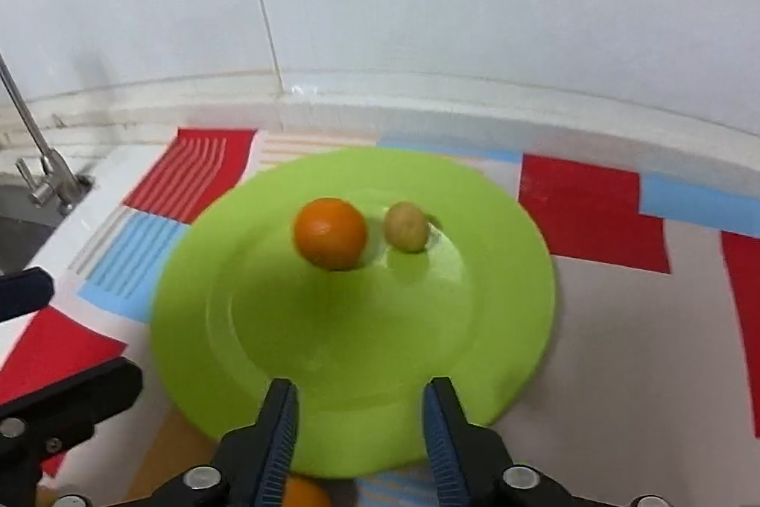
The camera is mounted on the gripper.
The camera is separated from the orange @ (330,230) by 23 cm.
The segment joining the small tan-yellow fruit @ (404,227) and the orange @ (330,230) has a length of 4 cm.
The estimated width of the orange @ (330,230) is 4 cm.
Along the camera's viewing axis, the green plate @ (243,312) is 25 cm out.
